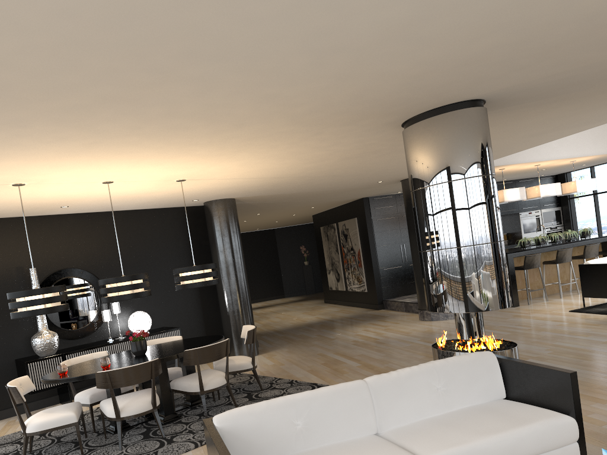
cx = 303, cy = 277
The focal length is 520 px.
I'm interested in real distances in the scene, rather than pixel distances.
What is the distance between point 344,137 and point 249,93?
2.02 metres

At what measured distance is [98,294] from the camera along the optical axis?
26.3 feet

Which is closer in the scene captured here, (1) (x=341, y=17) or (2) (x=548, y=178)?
(1) (x=341, y=17)

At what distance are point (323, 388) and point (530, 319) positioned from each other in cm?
658

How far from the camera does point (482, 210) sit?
15.0 feet

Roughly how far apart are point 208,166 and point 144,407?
2.63 meters

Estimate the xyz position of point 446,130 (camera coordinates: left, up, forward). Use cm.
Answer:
(-125, 129, 460)

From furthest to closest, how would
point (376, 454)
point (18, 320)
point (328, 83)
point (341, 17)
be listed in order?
1. point (18, 320)
2. point (328, 83)
3. point (376, 454)
4. point (341, 17)

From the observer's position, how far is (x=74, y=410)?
5.17 meters

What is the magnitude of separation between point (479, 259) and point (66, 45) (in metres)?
3.55

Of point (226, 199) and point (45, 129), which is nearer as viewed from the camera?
point (45, 129)

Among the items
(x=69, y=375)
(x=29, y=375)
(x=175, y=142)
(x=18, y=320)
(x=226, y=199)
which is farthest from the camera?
(x=226, y=199)

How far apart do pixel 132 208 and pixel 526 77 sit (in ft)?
20.2

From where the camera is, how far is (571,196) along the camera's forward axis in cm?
1410

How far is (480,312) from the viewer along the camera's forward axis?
4.91 metres

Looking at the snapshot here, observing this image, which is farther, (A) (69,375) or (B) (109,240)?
(B) (109,240)

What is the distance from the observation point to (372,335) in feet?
30.8

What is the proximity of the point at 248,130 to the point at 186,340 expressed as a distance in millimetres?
3112

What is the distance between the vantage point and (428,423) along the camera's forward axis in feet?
10.5

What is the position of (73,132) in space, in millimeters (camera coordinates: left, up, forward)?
(1649, 1040, 3746)

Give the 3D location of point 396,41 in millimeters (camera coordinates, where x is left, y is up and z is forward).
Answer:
(-522, 1323, 2927)

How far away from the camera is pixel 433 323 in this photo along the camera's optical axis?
9.62 metres

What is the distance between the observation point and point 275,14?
2.39 metres
